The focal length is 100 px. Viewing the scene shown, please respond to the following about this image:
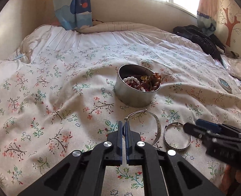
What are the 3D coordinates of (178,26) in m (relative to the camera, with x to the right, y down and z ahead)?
(0.685, -0.847, 0.800)

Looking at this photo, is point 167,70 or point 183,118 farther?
point 167,70

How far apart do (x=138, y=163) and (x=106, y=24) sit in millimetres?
916

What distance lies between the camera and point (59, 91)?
0.742ft

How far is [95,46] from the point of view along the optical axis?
1.498 feet

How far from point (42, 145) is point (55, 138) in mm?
38

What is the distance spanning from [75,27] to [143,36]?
1.877 ft

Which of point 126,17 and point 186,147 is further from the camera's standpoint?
point 126,17

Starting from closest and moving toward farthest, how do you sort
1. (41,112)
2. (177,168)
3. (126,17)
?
(177,168)
(41,112)
(126,17)

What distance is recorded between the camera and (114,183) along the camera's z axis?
0.10m

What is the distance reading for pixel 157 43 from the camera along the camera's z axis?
570mm

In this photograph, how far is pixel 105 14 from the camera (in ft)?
2.42

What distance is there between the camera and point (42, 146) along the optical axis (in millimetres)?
118

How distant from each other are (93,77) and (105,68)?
44 millimetres

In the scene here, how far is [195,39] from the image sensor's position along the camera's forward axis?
0.61 m

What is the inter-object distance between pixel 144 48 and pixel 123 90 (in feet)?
1.14

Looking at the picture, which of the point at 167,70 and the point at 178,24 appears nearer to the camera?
the point at 167,70

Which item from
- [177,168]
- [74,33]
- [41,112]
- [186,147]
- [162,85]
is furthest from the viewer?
[74,33]

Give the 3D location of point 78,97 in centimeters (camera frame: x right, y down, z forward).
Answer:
(-8.7, -0.1, 19.5)

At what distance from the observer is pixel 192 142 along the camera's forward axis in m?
0.14

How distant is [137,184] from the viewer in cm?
9.8

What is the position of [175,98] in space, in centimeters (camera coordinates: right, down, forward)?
(14.2, 0.0, 23.4)

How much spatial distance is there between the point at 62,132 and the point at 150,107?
0.597 feet
